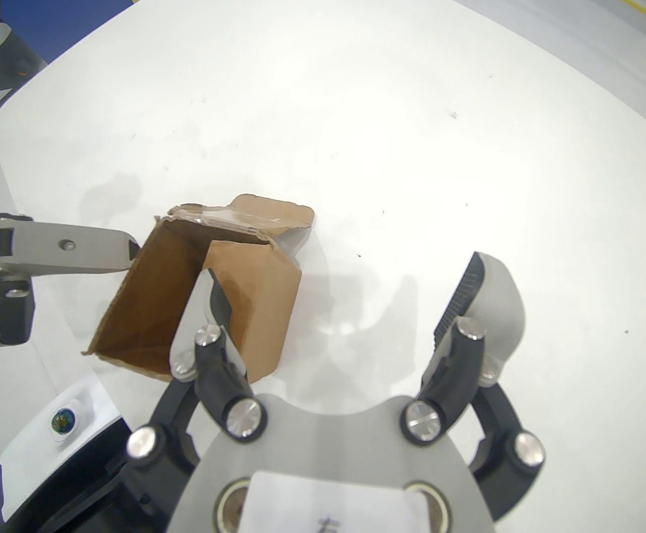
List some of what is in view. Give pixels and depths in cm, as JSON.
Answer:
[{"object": "white sticker", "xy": [329, 500], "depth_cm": 4.5}]

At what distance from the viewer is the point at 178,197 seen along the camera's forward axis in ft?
0.771

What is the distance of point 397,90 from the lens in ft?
0.879

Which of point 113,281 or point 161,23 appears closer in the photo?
point 113,281

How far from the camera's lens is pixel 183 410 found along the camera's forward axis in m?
0.076

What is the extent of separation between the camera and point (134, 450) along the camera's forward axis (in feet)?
0.197

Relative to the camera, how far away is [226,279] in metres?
0.123

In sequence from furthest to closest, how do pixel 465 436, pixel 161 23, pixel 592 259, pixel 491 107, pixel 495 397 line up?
pixel 161 23 → pixel 491 107 → pixel 592 259 → pixel 465 436 → pixel 495 397

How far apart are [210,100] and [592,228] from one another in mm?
420

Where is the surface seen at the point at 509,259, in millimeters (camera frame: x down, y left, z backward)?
(4, -157, -210)

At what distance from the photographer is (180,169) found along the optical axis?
0.801 ft

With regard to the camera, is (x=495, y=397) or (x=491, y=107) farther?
(x=491, y=107)

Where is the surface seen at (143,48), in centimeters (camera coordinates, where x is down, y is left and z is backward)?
(-29.0, 26.7, -30.6)

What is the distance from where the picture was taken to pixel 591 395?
6.94 inches

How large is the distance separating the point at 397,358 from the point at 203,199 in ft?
0.749

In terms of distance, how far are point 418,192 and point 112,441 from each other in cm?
70.4

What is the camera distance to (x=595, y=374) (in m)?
0.181

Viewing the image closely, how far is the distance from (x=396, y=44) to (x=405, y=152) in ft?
0.542
